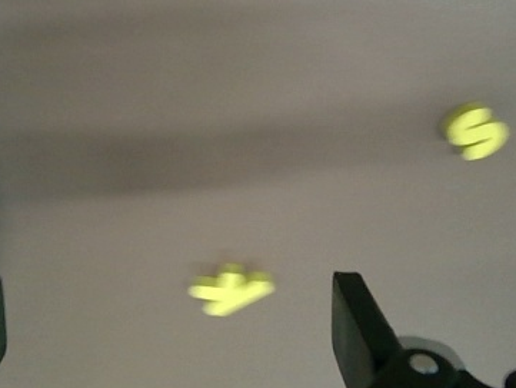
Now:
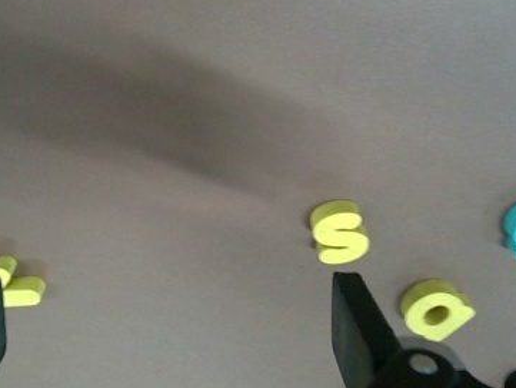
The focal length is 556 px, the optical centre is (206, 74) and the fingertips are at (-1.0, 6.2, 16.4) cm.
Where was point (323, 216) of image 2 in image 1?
[449, 123]
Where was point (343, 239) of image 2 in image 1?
[480, 133]
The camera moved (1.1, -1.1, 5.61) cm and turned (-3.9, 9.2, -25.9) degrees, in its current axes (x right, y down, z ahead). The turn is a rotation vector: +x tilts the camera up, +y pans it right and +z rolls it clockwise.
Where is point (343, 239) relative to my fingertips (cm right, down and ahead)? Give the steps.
Match in image 1: (480, 133)
Lens distortion: small
Corrected for the turn = (480, 133) rotated by (3.9, -9.2, 25.9) degrees = (336, 181)
Shift in y = 181 - 239 = -58 px
Pixels from centre = 181 - 74 = 107 px
Depth = (focal length · move down - pixels from centre · move ahead) / shift = (556 · (-1.1) - 107 · 5.61) / (-58) = (-611.6 - 600.27) / (-58) = -1211.87 / (-58) = 20.9 cm
Right of the camera = (x - centre x) · depth / focal length = (343 - 206) · 20.9 / 556 = 5.1 cm
Down from the camera = (y - centre y) · depth / focal length = (239 - 74) · 20.9 / 556 = 6.2 cm
Offset = (right, down, depth) - fingertips = (5.1, 6.2, 20.9) - (-1.0, 6.2, 16.4) = (6.1, 0.0, 4.5) cm
Between the fingers? no
